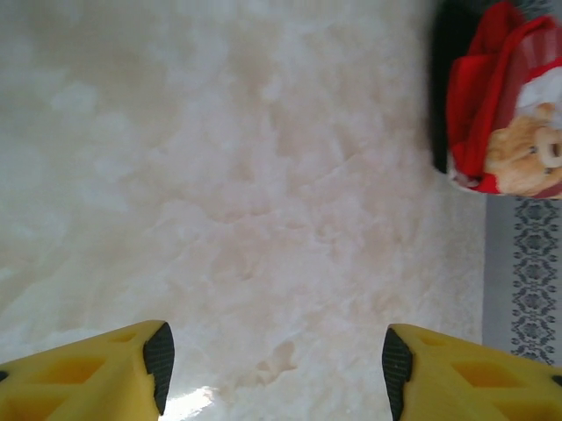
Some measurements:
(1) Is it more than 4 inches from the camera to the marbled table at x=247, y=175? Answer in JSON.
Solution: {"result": true}
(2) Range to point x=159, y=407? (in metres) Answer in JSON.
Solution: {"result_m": 0.086}
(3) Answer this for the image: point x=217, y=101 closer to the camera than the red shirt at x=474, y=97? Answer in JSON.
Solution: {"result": true}
